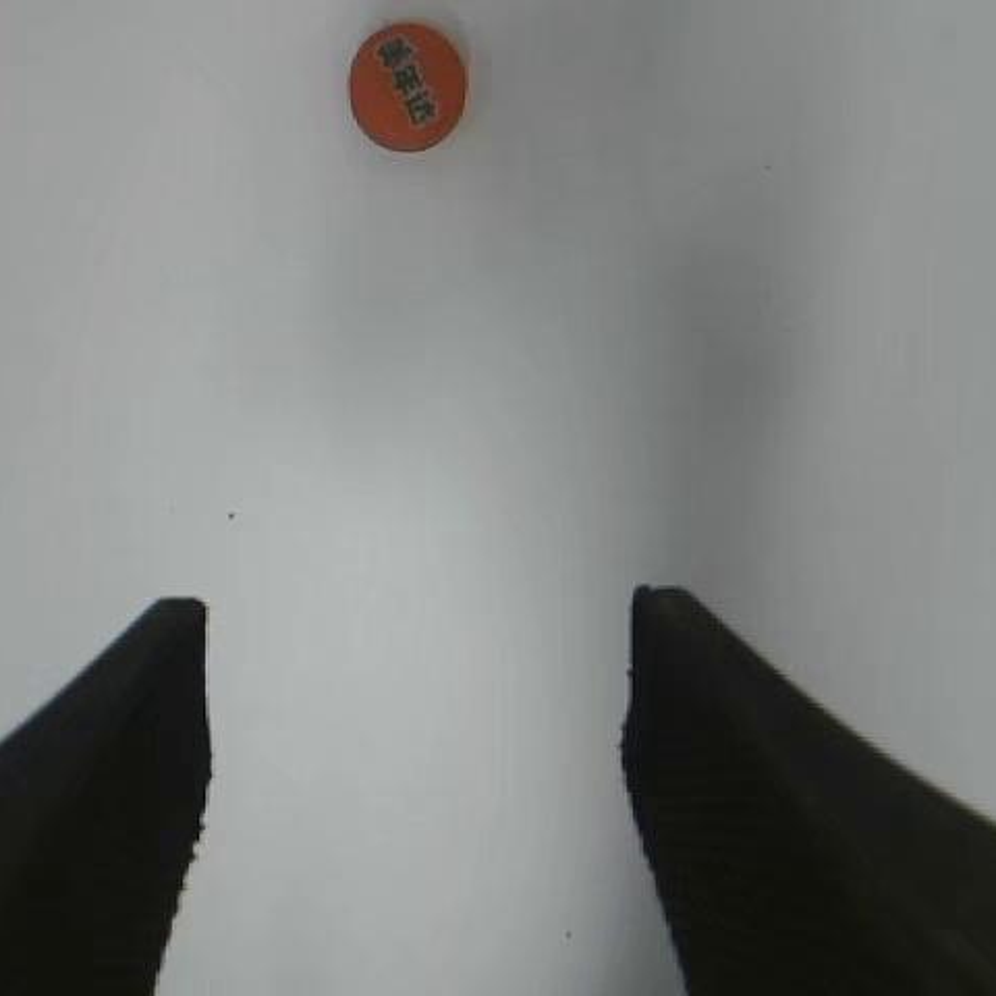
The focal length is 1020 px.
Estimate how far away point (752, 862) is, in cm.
8.2
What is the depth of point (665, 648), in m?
0.102
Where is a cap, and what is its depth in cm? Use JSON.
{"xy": [407, 88], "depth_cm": 24.6}
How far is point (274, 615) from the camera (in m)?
0.281
